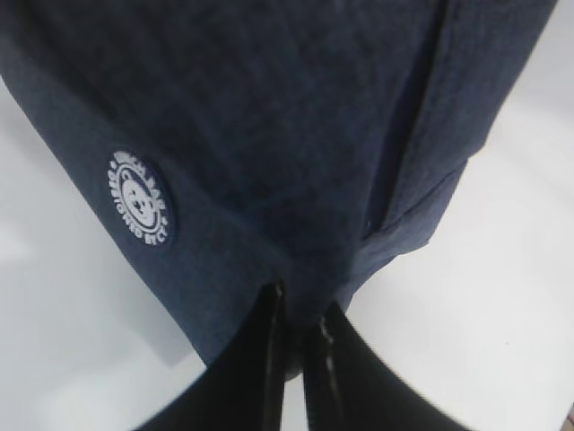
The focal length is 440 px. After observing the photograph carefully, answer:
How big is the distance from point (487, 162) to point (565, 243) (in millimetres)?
67

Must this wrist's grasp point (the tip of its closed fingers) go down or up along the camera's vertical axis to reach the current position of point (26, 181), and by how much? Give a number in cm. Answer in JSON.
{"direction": "up", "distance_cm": 4.6}

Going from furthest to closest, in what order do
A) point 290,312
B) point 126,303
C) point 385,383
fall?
point 126,303 → point 290,312 → point 385,383

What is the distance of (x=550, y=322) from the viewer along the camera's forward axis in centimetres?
25.4

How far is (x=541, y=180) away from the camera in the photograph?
0.287 metres

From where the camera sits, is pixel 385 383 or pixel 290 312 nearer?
pixel 385 383

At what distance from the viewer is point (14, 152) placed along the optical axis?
246 mm

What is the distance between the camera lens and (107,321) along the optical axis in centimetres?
22.2

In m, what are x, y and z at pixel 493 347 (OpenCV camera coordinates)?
(0.113, 0.080, 0.244)

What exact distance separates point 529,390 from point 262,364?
0.220 m

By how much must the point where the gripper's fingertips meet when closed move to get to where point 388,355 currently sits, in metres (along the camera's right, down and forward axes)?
(0.051, 0.046, 0.114)

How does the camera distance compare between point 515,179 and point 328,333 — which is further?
point 515,179

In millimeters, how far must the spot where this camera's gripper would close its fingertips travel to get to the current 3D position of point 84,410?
144

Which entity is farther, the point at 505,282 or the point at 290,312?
the point at 505,282

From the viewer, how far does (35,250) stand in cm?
22.9

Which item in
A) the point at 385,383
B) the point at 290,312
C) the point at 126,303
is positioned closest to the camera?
the point at 385,383

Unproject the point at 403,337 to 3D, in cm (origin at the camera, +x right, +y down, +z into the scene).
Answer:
(6.2, 7.3, 23.9)

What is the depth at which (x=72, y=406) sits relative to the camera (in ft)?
0.678

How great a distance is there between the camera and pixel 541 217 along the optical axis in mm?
277

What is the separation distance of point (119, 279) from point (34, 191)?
0.068 metres

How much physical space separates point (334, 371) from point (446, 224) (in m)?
0.209

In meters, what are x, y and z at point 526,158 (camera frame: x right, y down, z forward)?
(0.157, -0.028, 0.292)

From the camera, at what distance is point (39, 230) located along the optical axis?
23.3 cm

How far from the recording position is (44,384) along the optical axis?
8.21 inches

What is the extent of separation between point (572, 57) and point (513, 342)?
22.1cm

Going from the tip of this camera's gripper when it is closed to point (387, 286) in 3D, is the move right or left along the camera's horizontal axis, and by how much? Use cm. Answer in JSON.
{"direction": "right", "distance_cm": 5.4}

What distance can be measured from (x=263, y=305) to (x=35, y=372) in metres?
0.165
